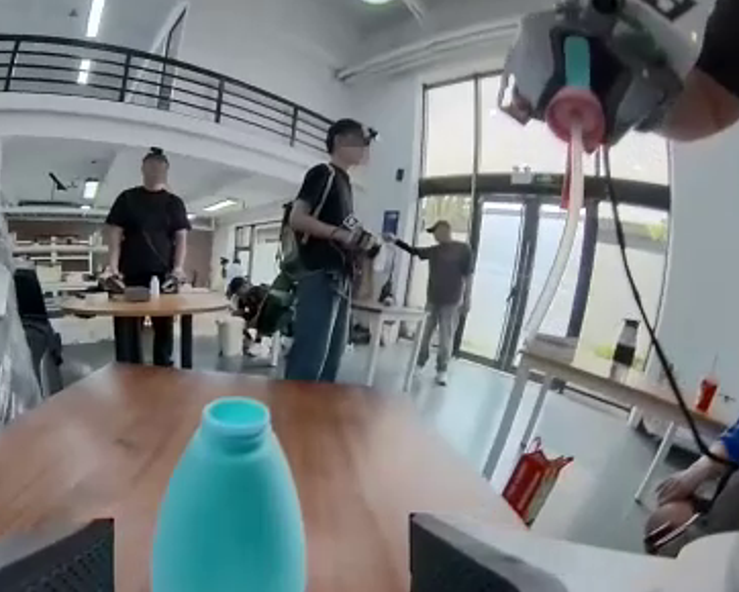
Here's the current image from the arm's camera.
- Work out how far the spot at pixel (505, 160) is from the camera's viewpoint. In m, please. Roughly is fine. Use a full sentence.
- The camera depth at the spot at pixel (505, 160) is 4.1 metres.
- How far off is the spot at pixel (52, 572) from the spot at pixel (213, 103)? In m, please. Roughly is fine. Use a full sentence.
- The distance separating the spot at pixel (213, 103) and the spot at pixel (52, 572) is roughly 4.6 metres.
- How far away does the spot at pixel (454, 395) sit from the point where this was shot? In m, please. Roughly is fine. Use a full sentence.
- The distance between the lens and the spot at pixel (454, 395) is 2.9 metres.
